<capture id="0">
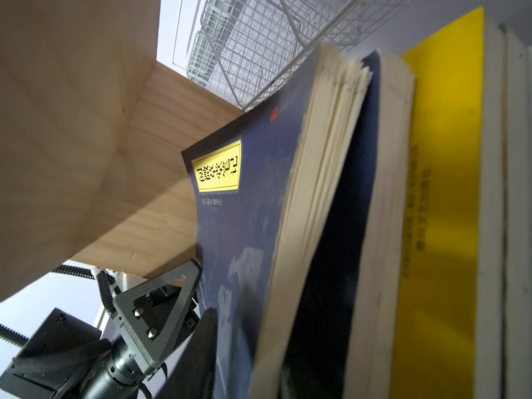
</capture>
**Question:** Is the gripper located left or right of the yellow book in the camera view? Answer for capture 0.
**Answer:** Left

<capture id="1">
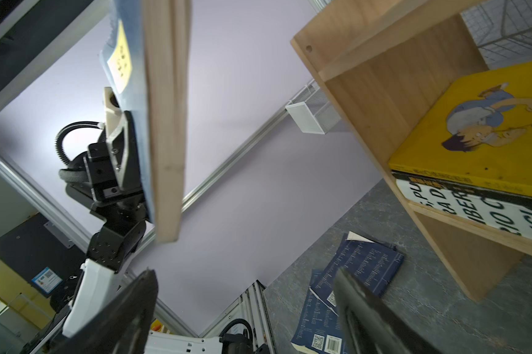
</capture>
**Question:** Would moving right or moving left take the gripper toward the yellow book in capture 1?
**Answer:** Right

